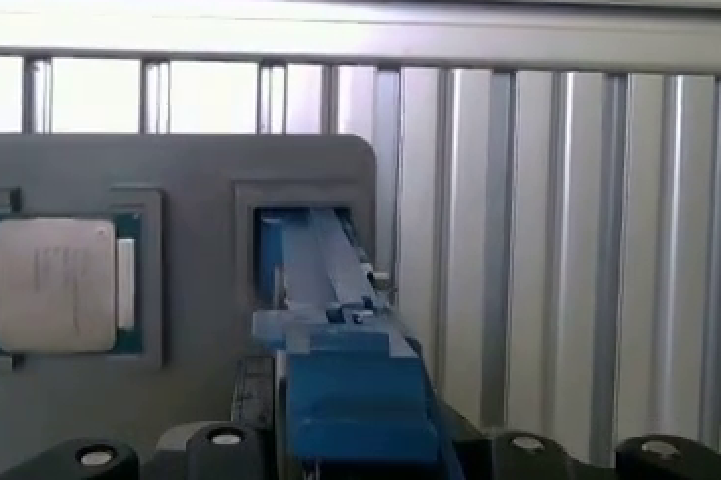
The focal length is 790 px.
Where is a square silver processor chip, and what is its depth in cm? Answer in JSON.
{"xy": [54, 263], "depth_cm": 23.7}
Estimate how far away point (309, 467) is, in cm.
11.1
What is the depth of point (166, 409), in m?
0.248
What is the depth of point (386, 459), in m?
0.110
